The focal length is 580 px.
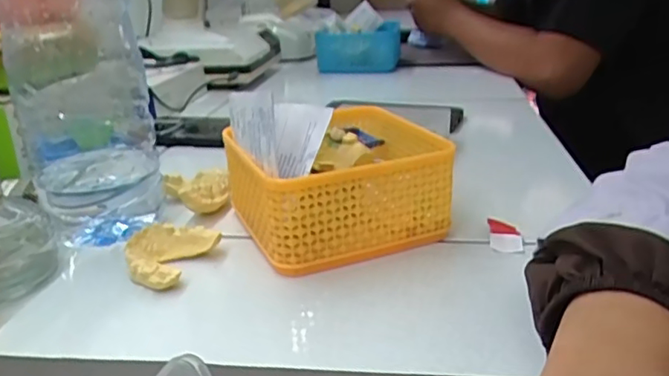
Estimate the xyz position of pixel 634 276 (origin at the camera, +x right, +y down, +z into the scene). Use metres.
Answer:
(0.116, 0.034, 0.223)

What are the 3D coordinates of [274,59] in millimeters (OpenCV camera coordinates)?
(-107, -229, 1029)

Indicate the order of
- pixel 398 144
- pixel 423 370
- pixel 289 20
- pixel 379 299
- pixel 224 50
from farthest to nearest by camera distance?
1. pixel 289 20
2. pixel 224 50
3. pixel 398 144
4. pixel 379 299
5. pixel 423 370

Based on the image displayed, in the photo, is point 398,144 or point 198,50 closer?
point 398,144

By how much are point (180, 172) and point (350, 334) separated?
1.197 ft

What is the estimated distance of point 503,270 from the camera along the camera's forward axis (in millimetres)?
351

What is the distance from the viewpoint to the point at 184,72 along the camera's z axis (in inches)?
29.58

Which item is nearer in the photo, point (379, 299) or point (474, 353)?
point (474, 353)

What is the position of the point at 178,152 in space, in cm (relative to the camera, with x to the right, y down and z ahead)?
(-16.3, -3.7, 59.9)

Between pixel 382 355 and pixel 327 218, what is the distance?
0.094 meters

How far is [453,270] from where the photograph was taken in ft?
1.156

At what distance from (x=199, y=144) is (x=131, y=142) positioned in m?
0.171

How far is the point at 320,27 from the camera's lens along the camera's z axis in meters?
0.917

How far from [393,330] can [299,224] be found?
83mm

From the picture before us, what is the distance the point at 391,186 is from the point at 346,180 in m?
0.033

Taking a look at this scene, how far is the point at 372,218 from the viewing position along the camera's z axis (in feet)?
1.180

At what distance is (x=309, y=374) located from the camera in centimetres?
26.9

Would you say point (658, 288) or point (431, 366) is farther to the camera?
point (431, 366)

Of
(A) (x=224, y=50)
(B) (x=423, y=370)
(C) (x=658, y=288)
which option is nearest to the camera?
(C) (x=658, y=288)

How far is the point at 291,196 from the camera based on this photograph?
12.97 inches

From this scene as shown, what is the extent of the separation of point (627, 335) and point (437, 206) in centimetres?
18.4

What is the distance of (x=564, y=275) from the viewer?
248 millimetres

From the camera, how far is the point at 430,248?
0.379 m
